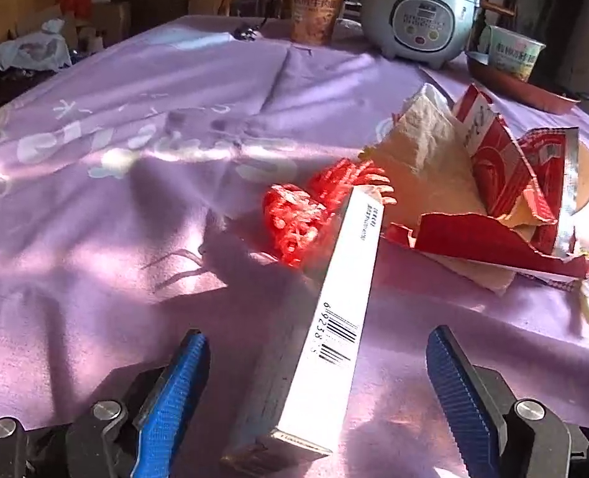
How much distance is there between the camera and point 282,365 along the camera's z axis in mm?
95

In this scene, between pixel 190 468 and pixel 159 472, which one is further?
pixel 190 468

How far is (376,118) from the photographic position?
1.209 feet

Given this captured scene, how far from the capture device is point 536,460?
0.173 feet

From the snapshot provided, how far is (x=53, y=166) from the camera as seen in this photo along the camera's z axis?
241 millimetres

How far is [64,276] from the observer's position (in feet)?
0.529

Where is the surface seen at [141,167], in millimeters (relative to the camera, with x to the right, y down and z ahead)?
(-107, -49, 248)

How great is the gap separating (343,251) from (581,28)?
6.449 feet

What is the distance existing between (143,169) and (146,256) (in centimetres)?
8.8

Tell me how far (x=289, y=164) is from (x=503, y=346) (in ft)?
0.617

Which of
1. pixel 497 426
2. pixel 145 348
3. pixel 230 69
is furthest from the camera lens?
pixel 230 69

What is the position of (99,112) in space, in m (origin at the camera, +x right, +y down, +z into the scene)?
(-0.185, -0.117, 0.312)

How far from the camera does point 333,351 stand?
0.093 m

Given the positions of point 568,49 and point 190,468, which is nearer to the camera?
point 190,468

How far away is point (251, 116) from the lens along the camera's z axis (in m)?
0.332

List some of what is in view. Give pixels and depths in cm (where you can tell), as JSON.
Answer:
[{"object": "red net", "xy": [297, 220]}, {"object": "long white box", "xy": [328, 329], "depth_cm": 9.7}]

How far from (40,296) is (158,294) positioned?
0.188 ft

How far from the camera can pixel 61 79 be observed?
37.8 centimetres
